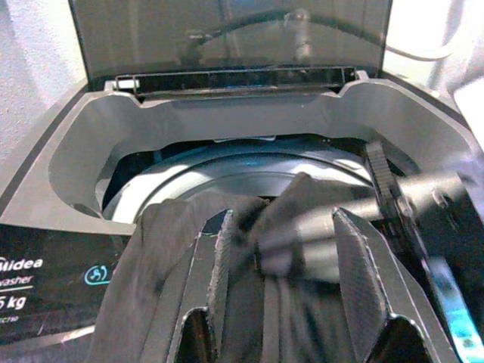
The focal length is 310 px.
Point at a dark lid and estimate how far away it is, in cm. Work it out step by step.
Pixel: (128, 37)
Opposite edges: (80, 44), (384, 44)
Apparent size = 384 − 80 = 304 px
Real size ≈ 40.9 cm
Depth = focal length × real size / apparent size = 310 × 40.9 / 304 = 41.7 cm
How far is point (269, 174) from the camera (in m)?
0.53
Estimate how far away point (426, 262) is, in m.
0.12
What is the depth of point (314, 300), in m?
0.15
